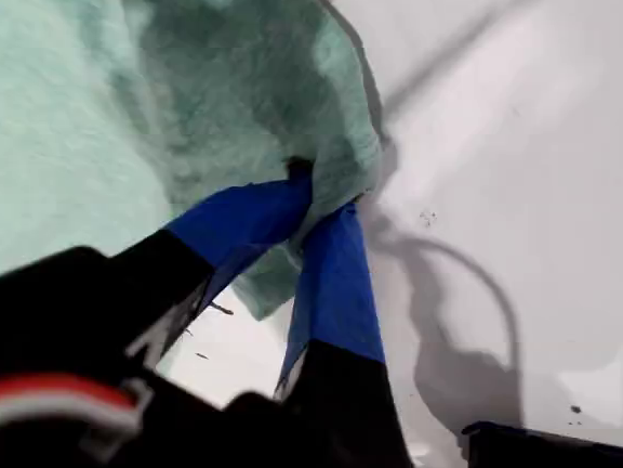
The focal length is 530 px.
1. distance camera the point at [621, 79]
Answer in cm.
16.2 cm
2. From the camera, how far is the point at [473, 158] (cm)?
18.9 cm
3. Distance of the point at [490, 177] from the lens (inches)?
7.5 in
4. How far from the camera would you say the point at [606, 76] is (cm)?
16.3 cm
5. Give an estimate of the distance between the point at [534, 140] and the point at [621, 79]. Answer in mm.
30 mm
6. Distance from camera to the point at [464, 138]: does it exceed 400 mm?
no
